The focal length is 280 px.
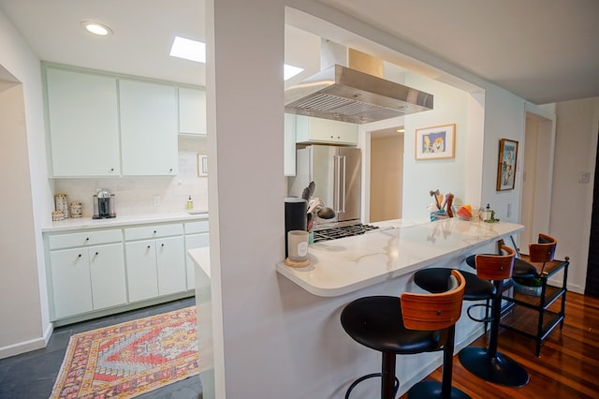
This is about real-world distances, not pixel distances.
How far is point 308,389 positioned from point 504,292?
254cm

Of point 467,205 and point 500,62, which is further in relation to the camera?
point 467,205

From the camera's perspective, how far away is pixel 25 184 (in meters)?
2.15

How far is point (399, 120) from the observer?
331 cm

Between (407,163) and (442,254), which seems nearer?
(442,254)

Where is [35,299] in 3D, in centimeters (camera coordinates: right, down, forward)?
(-213, 80, 223)

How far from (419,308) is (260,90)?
3.45 feet

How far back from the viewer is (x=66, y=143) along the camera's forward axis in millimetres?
2666

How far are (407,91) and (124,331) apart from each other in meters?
3.00

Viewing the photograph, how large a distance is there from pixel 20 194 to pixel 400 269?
2.78 m

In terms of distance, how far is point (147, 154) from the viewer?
10.1 feet

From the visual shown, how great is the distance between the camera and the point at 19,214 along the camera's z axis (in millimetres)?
2137

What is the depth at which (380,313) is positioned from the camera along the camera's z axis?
129cm

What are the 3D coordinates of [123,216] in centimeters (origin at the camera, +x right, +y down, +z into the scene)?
(-199, 19, 312)

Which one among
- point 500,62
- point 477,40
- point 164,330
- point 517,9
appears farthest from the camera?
point 164,330

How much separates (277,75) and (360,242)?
108 cm

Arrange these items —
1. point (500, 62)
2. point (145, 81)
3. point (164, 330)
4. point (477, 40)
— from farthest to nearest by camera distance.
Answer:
point (145, 81), point (164, 330), point (500, 62), point (477, 40)

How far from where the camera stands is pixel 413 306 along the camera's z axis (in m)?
1.02

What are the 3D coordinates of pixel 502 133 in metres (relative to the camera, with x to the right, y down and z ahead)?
(2.01, -0.65, 2.74)

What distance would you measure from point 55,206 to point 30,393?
174cm

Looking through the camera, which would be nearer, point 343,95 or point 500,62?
point 343,95

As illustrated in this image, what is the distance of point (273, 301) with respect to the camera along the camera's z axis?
123 centimetres

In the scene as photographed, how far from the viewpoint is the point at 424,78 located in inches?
111
